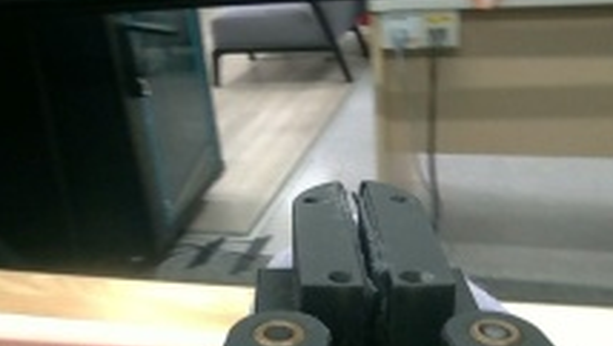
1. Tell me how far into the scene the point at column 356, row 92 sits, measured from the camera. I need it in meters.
3.147 m
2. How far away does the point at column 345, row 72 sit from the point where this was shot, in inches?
134.4 in
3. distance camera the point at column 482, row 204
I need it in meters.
2.010 m
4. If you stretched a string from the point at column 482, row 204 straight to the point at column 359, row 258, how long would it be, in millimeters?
2004 mm
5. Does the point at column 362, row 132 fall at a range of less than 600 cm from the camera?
yes
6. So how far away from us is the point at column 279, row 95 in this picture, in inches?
128.3 in
